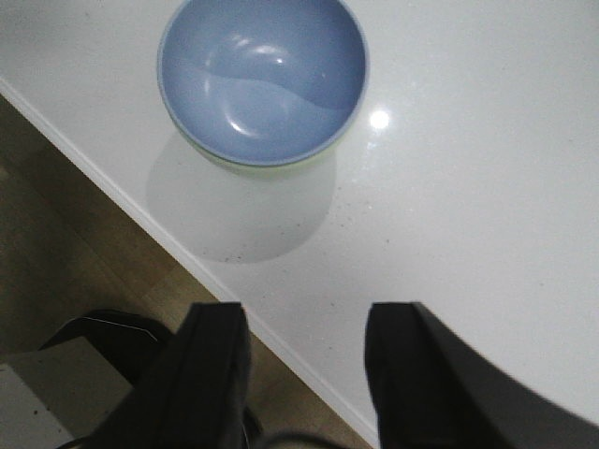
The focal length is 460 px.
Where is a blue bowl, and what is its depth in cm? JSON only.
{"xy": [263, 77], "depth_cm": 35.4}
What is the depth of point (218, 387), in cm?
8.0
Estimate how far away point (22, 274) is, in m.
1.195
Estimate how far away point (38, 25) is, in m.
0.393
